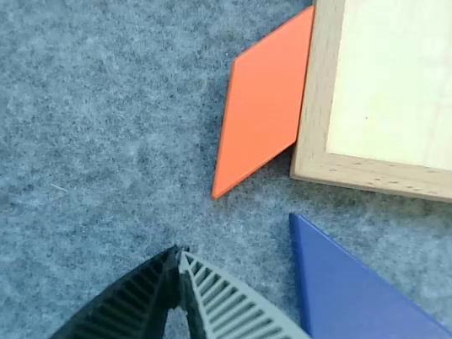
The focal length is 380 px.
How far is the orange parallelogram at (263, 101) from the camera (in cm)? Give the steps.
Physical span ~ 2.4 cm
Opposite edges: (227, 96), (300, 107)
Span in pixels = sqrt((300 - 227)**2 + (107 - 96)**2) = 74 px
Depth = focal length * physical span / span in pixels = 380 * 2.4 / 74 = 12.3 cm
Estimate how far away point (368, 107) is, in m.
0.131
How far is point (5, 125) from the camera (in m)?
0.136
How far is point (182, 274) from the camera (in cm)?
11.2
